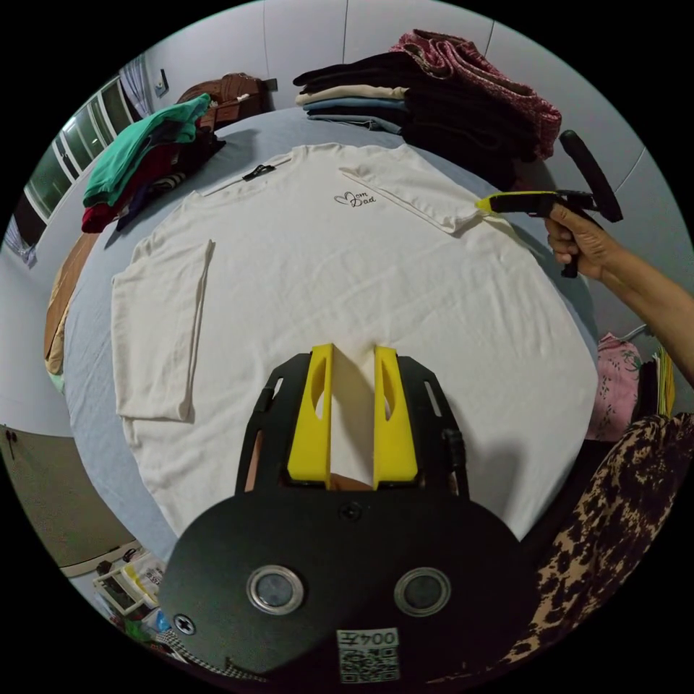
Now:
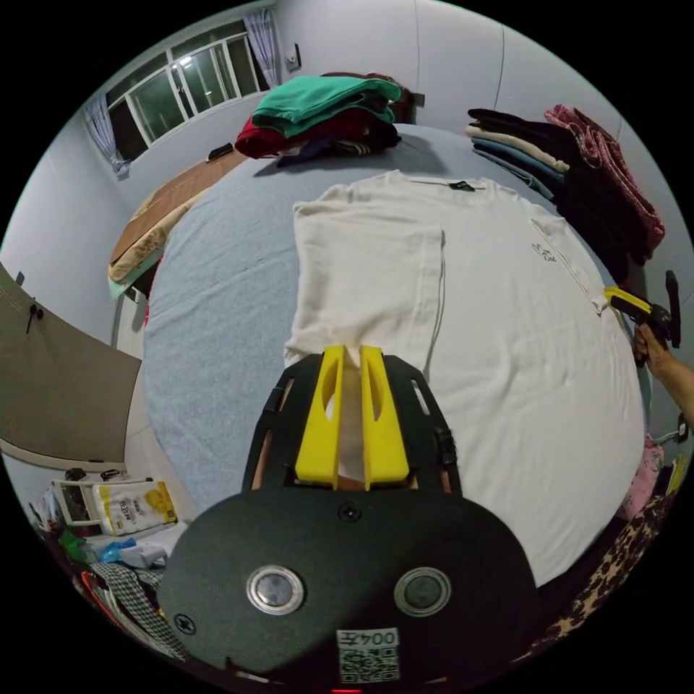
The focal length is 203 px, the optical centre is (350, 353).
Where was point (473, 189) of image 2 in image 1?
[274, 168]
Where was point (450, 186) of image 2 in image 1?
[245, 178]
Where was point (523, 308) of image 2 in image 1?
[294, 288]
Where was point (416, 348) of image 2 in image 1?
[177, 389]
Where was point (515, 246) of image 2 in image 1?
[305, 211]
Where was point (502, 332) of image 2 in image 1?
[257, 334]
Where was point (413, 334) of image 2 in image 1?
[173, 376]
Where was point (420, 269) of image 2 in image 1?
[182, 304]
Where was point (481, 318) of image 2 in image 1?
[232, 330]
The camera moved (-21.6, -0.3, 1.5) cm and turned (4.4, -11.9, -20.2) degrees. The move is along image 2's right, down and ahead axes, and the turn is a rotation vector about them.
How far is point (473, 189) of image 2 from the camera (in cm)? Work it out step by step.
In image 1: (274, 168)
Lens distortion: too large to triangulate
Estimated depth: about 29.1 cm
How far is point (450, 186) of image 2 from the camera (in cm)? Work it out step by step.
In image 1: (245, 178)
Lens distortion: too large to triangulate
Estimated depth: about 29.4 cm
